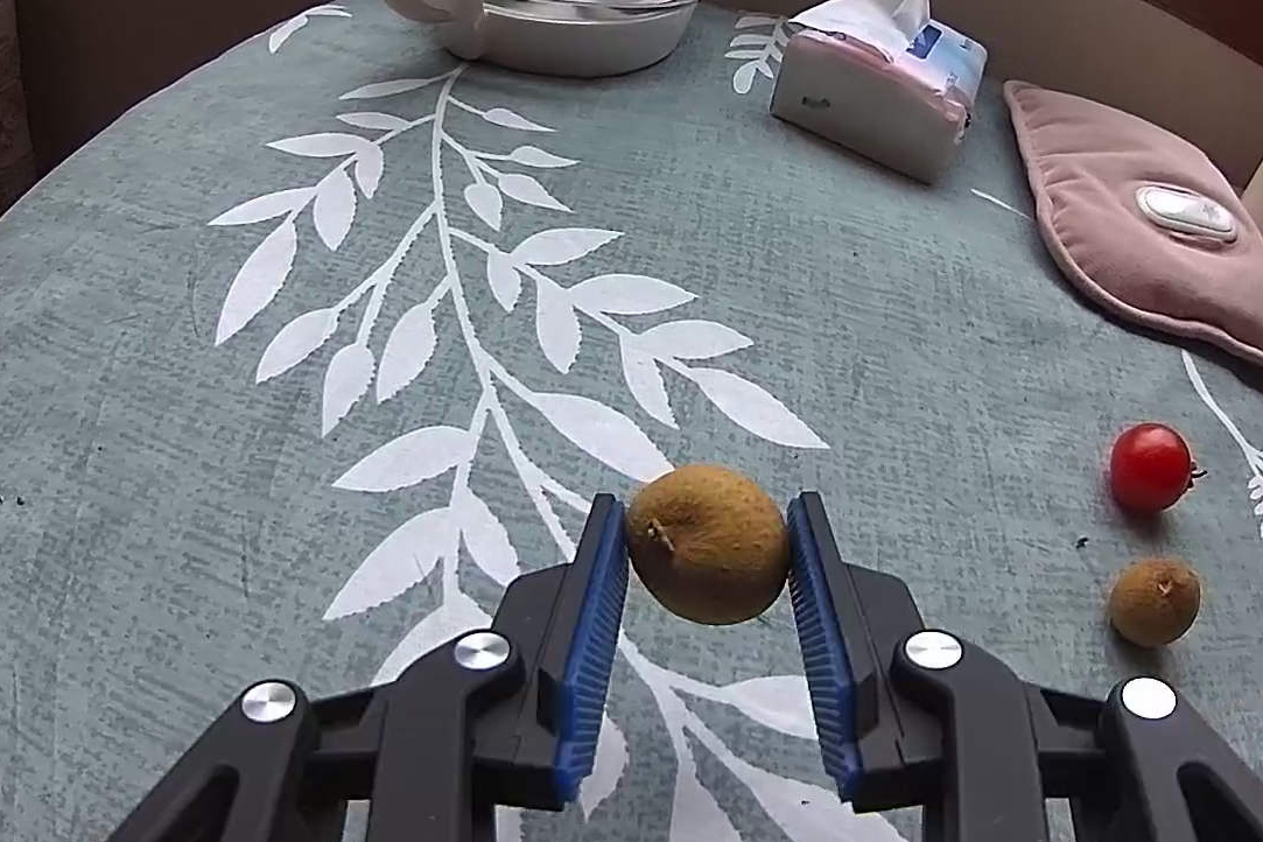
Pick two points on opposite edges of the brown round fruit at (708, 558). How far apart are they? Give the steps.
Physical span ≈ 2.7 cm
Endpoints: (704, 465), (712, 625)
Span in pixels = sqrt((712 - 704)^2 + (625 - 465)^2) = 160 px
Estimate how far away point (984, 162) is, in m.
0.373
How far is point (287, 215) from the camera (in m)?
0.210
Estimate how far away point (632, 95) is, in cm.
33.7
